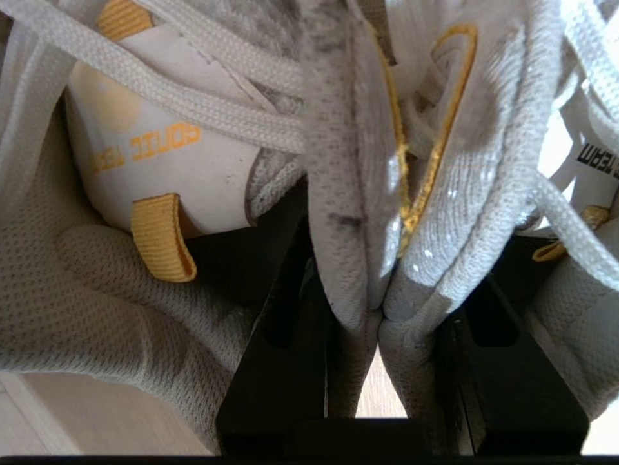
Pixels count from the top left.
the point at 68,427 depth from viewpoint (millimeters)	290
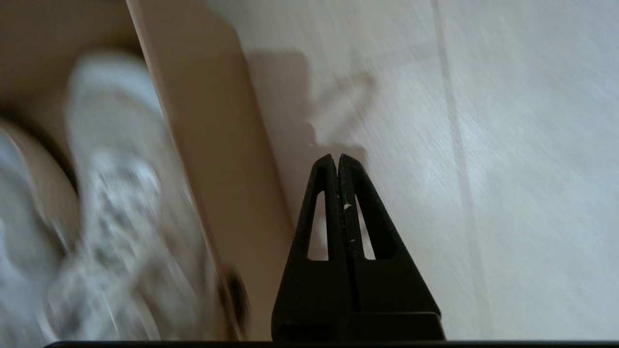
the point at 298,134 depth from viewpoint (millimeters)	247
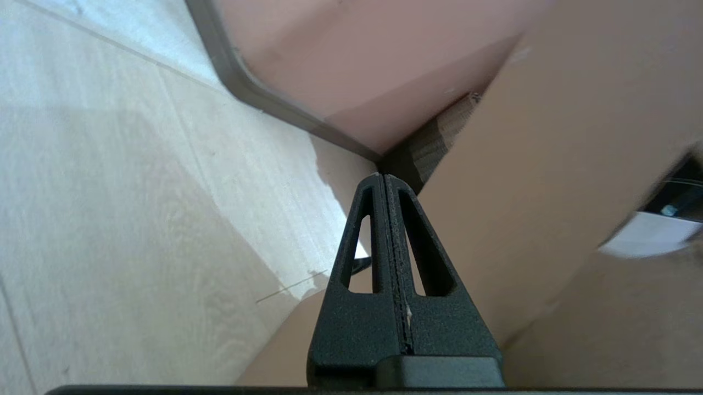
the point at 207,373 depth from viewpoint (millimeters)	282
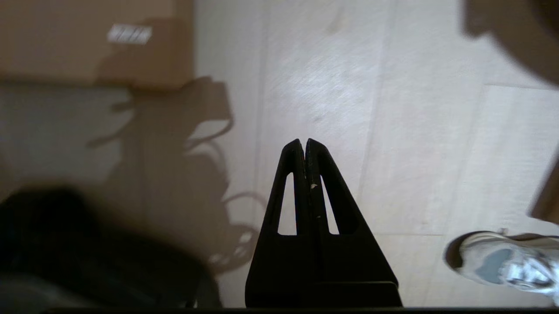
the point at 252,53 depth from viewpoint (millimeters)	444
